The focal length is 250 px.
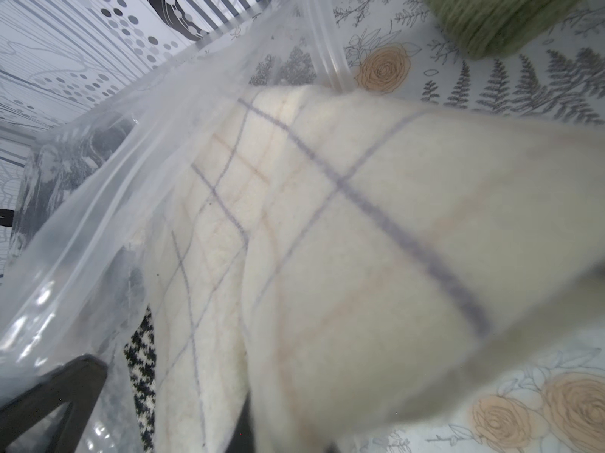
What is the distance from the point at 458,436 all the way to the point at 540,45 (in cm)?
23.4

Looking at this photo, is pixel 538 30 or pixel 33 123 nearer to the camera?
pixel 538 30

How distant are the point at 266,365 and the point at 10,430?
0.111m

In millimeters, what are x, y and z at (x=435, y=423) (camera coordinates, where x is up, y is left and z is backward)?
(-119, -85, -172)

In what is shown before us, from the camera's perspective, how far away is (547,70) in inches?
6.68

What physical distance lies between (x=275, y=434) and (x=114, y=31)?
1.571 ft

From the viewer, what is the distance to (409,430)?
0.178m

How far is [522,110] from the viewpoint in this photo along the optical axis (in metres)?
0.173

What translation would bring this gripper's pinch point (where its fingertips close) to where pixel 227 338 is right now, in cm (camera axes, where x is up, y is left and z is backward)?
(-0.1, 2.9, -2.7)

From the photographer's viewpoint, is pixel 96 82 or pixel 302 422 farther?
pixel 96 82

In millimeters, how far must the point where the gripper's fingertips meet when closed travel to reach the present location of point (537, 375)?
155

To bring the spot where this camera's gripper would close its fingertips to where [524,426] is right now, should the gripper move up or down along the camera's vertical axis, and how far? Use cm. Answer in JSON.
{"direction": "down", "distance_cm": 5.5}

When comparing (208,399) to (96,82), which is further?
(96,82)

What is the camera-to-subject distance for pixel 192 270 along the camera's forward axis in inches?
6.27

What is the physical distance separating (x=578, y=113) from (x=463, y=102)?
0.058 meters

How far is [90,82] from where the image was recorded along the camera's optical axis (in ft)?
1.362

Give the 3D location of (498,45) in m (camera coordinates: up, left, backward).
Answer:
(0.100, -0.115, -0.161)

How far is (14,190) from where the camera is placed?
1.766 feet

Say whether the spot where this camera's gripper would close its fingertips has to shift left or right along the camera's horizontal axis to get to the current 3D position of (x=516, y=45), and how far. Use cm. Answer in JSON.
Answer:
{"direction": "right", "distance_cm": 13.4}

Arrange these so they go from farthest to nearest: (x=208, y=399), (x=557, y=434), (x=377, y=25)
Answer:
1. (x=377, y=25)
2. (x=557, y=434)
3. (x=208, y=399)

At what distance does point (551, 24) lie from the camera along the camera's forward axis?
0.523 ft

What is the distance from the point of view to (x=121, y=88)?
1.401ft

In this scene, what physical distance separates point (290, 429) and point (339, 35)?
27.2cm

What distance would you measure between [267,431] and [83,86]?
59.8 centimetres

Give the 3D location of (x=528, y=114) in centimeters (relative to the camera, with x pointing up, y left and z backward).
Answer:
(6.5, -14.0, -17.1)

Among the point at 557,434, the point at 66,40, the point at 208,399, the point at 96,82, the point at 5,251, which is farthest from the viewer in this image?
the point at 5,251

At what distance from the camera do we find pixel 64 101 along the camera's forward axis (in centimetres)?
45.6
